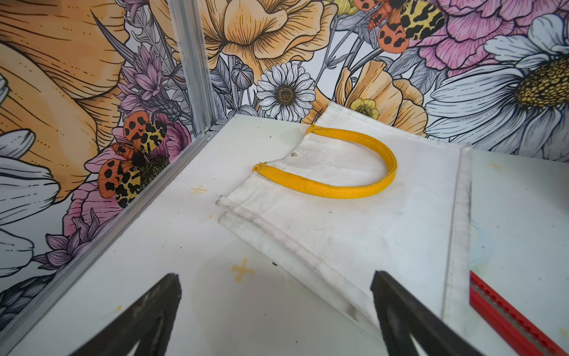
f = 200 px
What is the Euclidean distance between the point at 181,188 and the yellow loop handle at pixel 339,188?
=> 8.5 inches.
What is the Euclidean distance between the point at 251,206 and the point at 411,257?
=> 7.4 inches.
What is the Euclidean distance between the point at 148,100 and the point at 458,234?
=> 18.5 inches.
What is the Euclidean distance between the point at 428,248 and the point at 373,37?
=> 12.3 inches.
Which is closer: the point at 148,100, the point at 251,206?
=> The point at 251,206.
